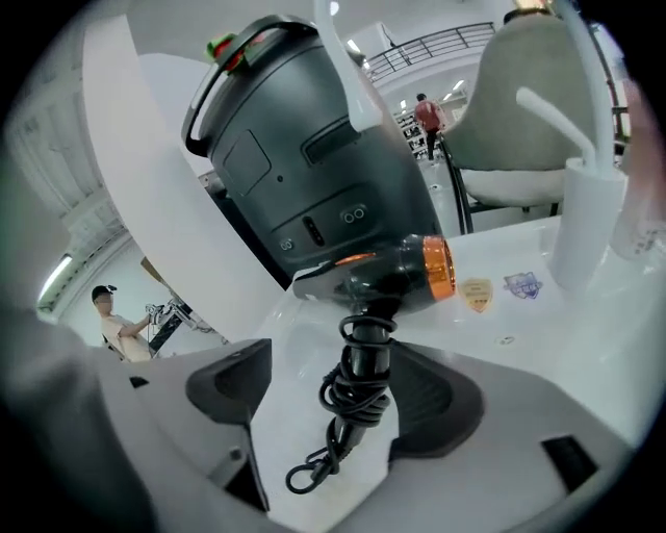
How far off is the big dark grey bin @ <302, 178> from whoever took this picture? (Unit: metres) A rough figure will do.
about 0.34 m
How far off is the point at <235, 182> from whoever took this picture? (Unit: metres) A rough figure will do.
about 0.41 m
How far off is the point at <362, 149> from whoever took this picture? (Unit: metres) A rough figure will do.
about 0.28 m
